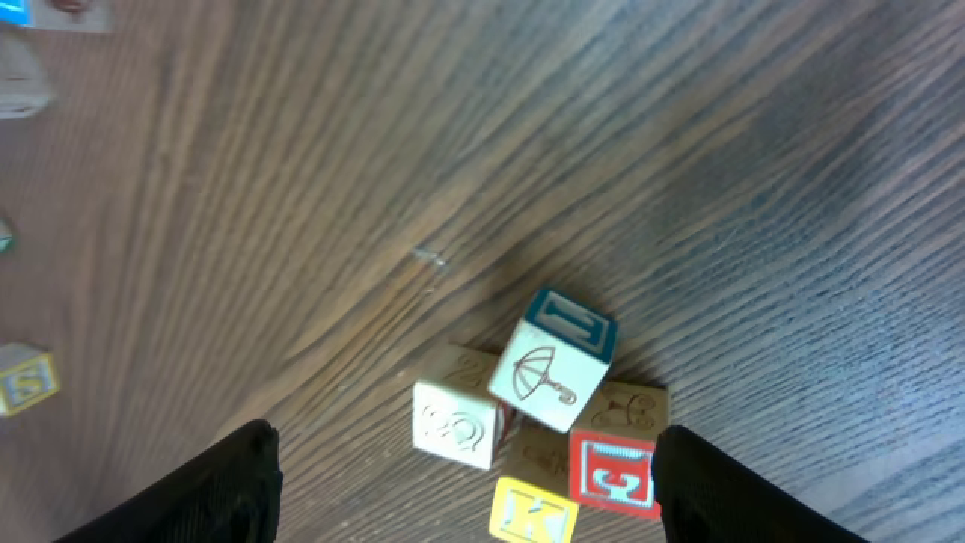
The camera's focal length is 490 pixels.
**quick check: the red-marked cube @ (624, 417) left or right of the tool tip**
Right.

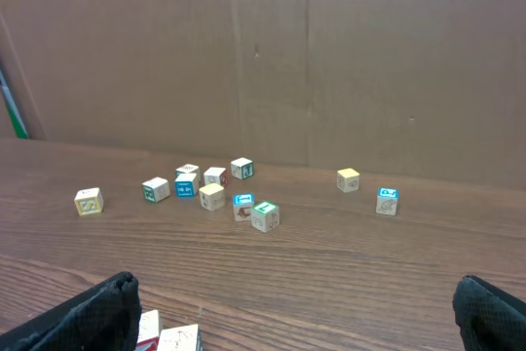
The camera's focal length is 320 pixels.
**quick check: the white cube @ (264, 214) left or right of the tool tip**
Left.

